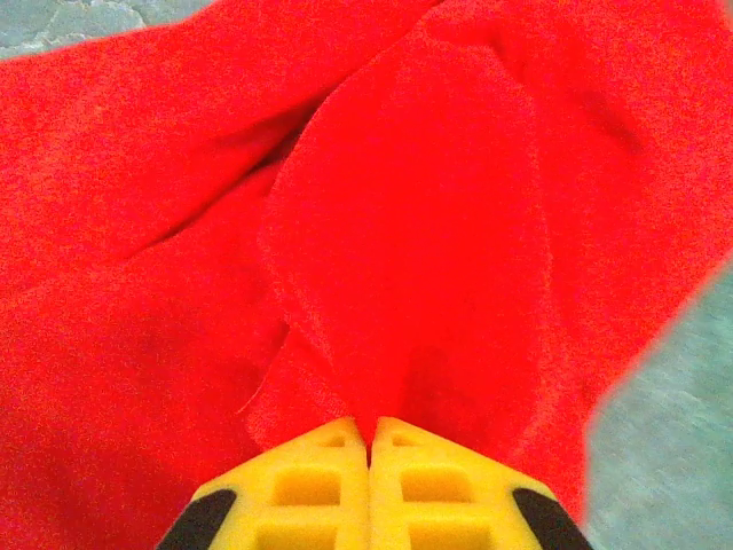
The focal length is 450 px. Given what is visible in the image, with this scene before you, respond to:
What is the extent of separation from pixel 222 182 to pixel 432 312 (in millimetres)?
83

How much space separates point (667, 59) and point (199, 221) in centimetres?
18.3

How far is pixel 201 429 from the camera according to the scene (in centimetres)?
14.2

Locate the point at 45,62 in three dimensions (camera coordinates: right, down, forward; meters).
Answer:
(-0.110, -0.071, 0.150)

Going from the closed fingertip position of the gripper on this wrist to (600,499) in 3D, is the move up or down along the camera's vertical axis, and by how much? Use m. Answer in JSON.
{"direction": "down", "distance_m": 0.049}

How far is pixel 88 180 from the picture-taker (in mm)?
140

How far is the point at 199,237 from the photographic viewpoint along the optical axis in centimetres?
15.1

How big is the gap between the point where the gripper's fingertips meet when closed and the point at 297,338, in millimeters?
57

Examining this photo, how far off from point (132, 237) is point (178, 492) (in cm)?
8.2

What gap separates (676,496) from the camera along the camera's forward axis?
0.167 m

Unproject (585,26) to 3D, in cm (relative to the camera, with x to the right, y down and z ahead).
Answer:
(8.0, -9.1, 16.5)

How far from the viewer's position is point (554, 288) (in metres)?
0.157

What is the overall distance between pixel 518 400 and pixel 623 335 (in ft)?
0.175

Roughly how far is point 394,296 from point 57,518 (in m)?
0.120

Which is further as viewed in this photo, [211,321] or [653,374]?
[653,374]

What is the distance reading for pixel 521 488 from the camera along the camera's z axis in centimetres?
6.4

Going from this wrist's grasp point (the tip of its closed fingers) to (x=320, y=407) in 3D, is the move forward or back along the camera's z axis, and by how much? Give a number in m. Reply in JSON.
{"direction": "forward", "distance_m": 0.043}

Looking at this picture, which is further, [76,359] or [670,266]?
[670,266]

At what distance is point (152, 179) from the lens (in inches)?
5.69

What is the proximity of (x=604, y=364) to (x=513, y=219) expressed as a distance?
0.064m

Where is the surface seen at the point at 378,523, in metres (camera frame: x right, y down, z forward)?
(0.001, 0.032, 0.057)

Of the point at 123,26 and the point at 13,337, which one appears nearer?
the point at 13,337

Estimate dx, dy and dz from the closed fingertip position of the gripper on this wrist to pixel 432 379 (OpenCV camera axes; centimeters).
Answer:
(1.9, -0.1, 4.8)

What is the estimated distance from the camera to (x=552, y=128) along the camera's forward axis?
167 mm

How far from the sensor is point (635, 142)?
0.164 meters
